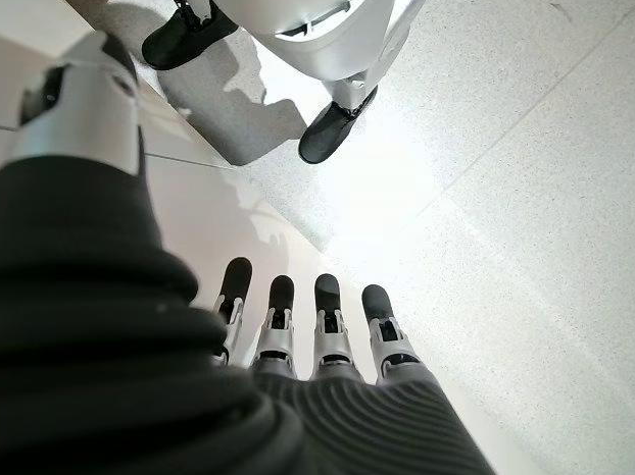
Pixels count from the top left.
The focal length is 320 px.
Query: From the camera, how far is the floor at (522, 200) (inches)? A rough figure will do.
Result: 24 in
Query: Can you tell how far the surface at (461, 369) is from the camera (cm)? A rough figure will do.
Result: 60 cm
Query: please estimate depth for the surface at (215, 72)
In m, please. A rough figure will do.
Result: 0.54 m
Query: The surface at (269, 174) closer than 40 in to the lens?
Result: yep
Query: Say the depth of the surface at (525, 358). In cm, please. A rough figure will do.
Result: 62 cm
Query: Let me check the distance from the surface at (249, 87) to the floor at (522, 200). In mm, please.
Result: 523 mm
